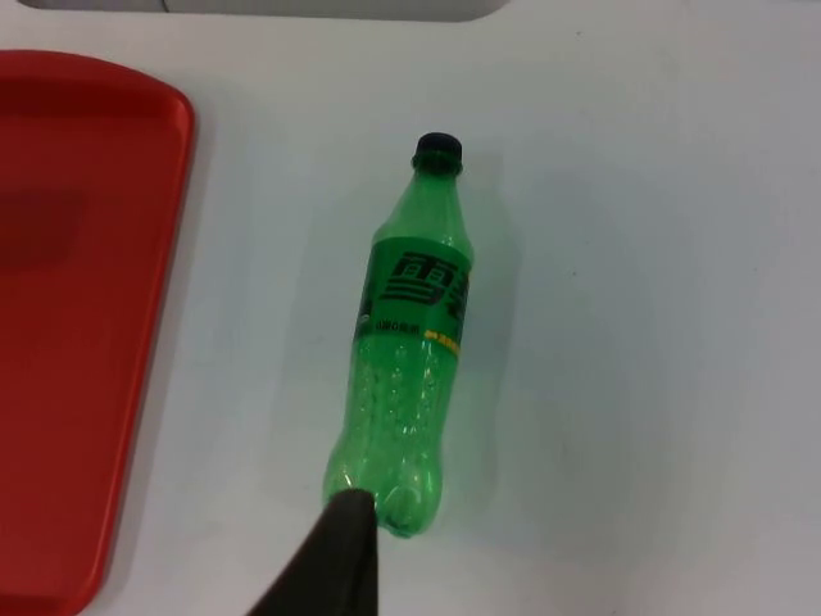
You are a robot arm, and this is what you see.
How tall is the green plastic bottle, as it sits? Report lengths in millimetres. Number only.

62

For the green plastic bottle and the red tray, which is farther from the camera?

red tray

